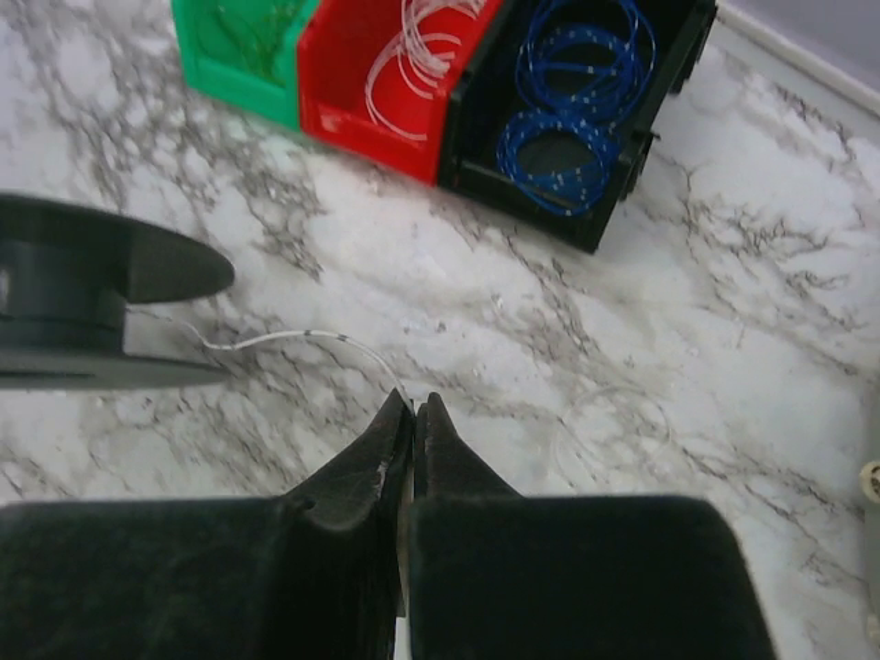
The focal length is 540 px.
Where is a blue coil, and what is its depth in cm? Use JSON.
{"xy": [587, 113], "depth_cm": 38.5}
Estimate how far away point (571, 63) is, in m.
0.397
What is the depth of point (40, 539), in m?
0.032
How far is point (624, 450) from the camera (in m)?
0.346
